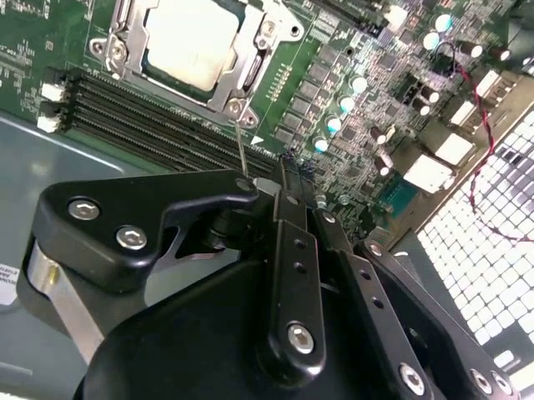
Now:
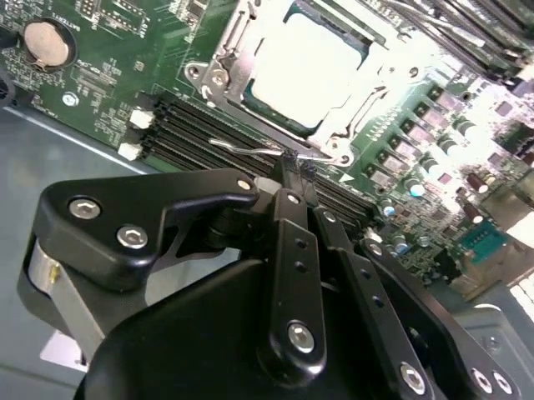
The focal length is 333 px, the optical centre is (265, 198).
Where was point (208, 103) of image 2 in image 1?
[113, 75]
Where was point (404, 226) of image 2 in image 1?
[322, 185]
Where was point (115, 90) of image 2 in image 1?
[32, 70]
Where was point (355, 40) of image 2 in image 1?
[230, 4]
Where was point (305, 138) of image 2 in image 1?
[206, 102]
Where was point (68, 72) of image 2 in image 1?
out of view
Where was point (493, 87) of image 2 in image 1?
[372, 41]
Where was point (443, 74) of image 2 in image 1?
[323, 31]
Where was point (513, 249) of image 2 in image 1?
[421, 198]
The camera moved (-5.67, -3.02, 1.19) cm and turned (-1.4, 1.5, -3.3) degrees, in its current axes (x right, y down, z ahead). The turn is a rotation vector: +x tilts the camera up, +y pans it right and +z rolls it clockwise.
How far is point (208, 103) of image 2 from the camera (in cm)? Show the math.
Match in image 1: (113, 75)
Lens distortion: small
Without the rotation = (113, 75) rotated by (1.4, -1.5, 3.3) degrees = (109, 55)
Shift in x = 109 - 208 = -99 px
Pixels from centre = 109 - 265 = -156 px
Depth = (focal length * move right - pixels from centre * move ahead) / shift = (333 * (-5.67) - (-156) * 1.19) / (-99) = (-1888.11 - (-185.64)) / (-99) = -1702.47 / (-99) = 17.2 cm
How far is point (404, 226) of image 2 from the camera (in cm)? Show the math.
Match in image 1: (322, 185)
Lens distortion: small
Without the rotation = (322, 185) rotated by (1.4, -1.5, 3.3) degrees = (314, 180)
Shift in x = 314 - 404 = -90 px
Pixels from centre = 314 - 265 = 49 px
Depth = (focal length * move right - pixels from centre * move ahead) / shift = (333 * (-5.67) - 49 * 1.19) / (-90) = (-1888.11 - 58.31) / (-90) = -1946.42 / (-90) = 21.6 cm
